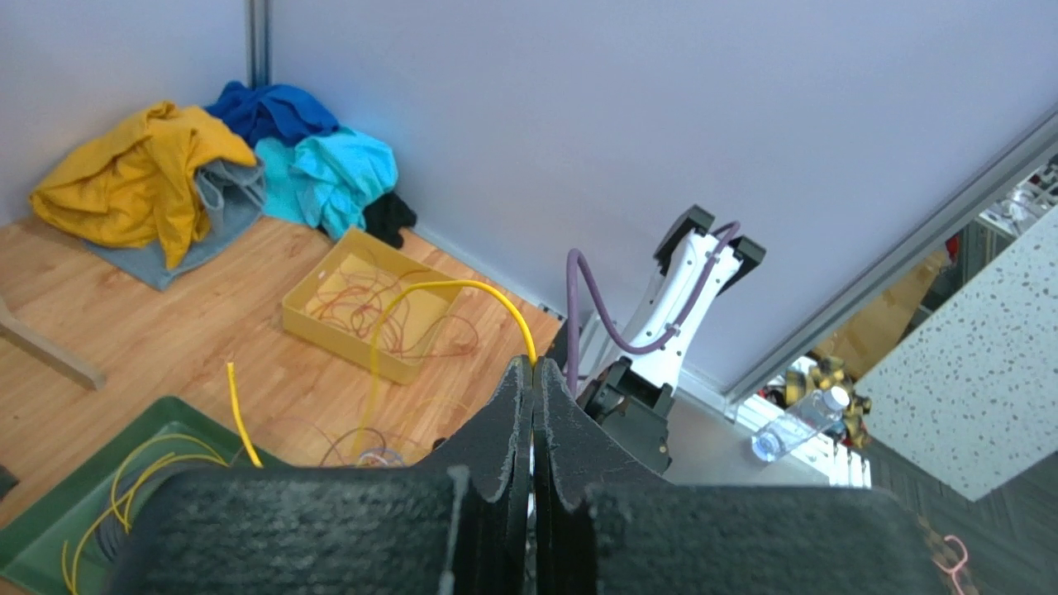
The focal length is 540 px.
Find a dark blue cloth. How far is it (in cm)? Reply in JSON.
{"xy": [269, 112], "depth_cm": 86.0}
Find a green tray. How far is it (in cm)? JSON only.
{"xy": [56, 519], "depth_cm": 52.7}
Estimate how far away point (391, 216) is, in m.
0.934
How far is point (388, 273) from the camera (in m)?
0.874
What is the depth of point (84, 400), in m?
0.606
